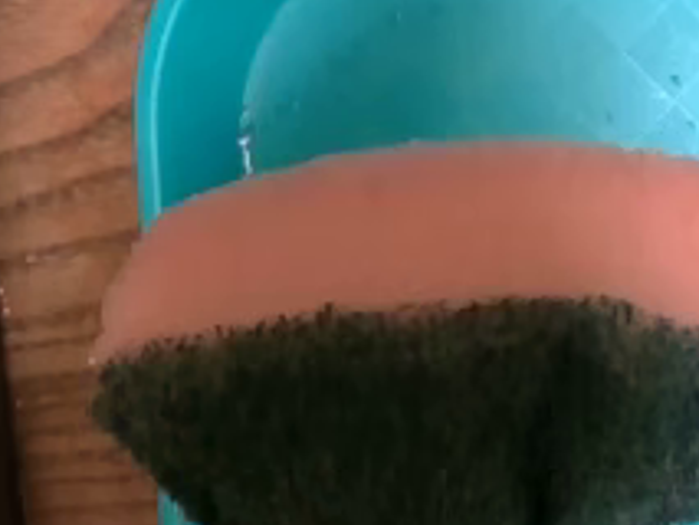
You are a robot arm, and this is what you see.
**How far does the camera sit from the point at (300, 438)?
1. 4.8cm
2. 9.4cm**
2. 9.4cm

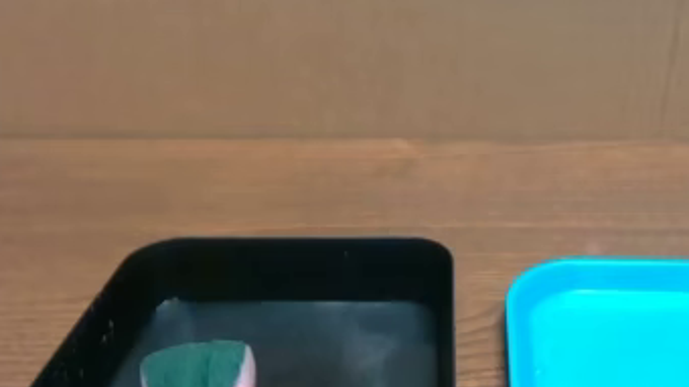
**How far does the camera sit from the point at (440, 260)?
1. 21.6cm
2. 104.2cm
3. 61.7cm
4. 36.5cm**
4. 36.5cm

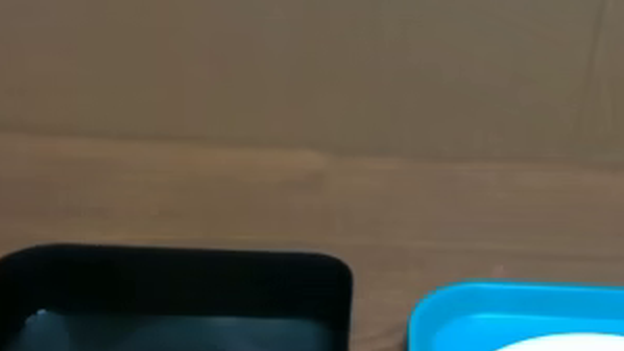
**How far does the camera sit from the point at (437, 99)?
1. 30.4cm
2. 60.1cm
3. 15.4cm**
2. 60.1cm

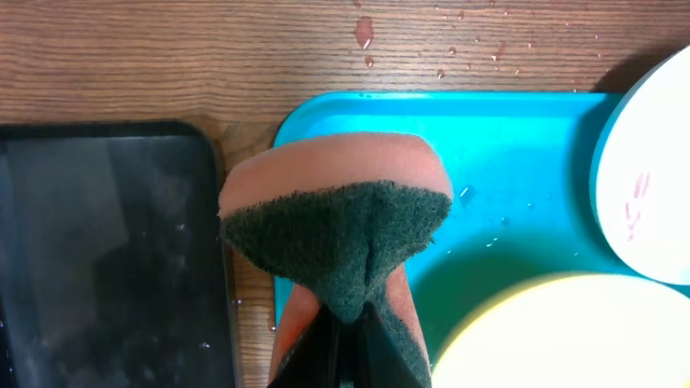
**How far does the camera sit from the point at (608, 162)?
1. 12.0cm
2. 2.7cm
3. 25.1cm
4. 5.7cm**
3. 25.1cm

